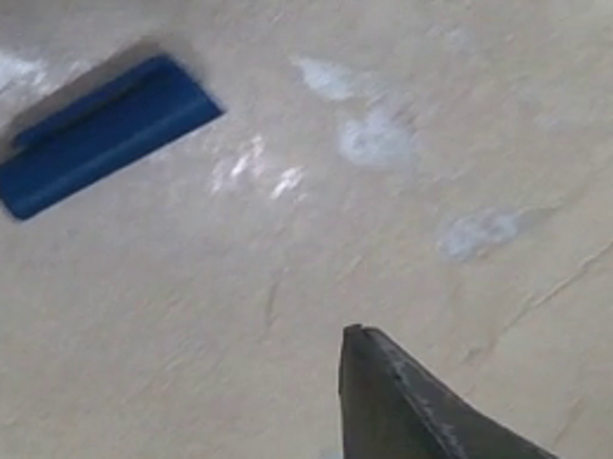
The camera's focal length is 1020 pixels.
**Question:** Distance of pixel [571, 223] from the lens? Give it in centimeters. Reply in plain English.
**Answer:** The distance between the lens and pixel [571, 223] is 23.0 centimeters.

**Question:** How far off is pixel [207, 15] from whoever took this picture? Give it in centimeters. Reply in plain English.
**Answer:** The distance from the camera to pixel [207, 15] is 17.5 centimeters.

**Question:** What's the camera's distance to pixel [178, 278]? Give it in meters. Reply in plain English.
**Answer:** The camera sees pixel [178, 278] at a depth of 0.205 meters.

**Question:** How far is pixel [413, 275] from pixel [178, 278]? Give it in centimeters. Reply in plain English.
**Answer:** The real-world distance between pixel [413, 275] and pixel [178, 278] is approximately 5.2 centimeters.

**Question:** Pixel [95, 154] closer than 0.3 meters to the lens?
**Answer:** yes

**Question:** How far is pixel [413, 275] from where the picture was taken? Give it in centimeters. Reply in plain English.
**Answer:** Pixel [413, 275] lies at roughly 22.4 centimeters from the camera.

